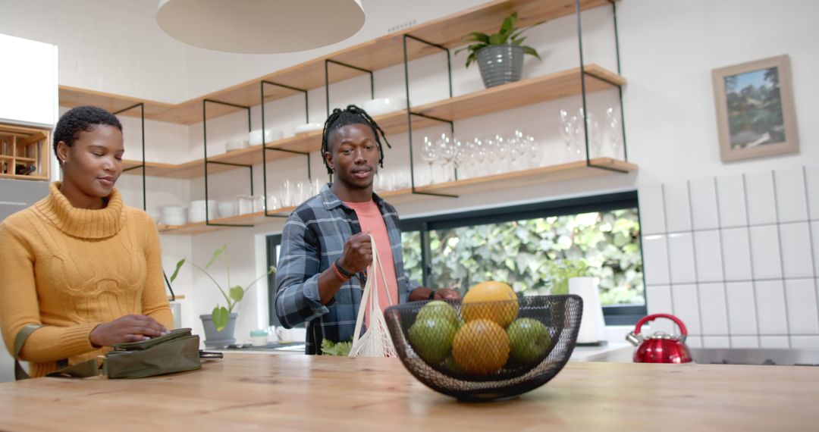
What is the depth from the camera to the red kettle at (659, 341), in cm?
238.3
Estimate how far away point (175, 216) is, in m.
4.41
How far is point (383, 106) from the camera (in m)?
3.45
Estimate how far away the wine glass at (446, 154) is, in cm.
325.4
